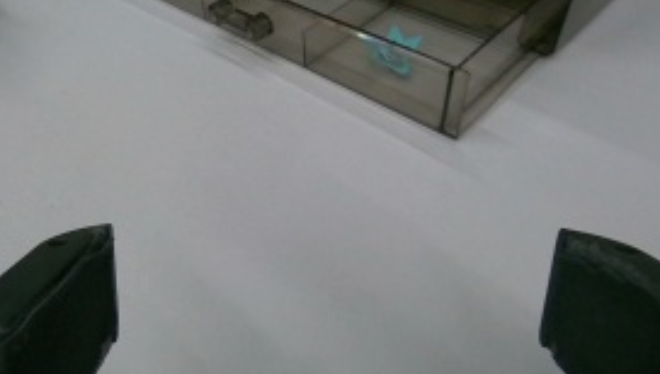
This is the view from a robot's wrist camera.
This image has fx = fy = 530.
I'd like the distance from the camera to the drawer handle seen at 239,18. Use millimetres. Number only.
249

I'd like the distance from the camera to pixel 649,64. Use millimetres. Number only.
246

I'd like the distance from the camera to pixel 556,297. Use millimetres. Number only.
96

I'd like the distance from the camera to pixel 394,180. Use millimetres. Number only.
197

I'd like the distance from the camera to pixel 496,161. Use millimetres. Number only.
203

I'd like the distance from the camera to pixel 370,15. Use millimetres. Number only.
273

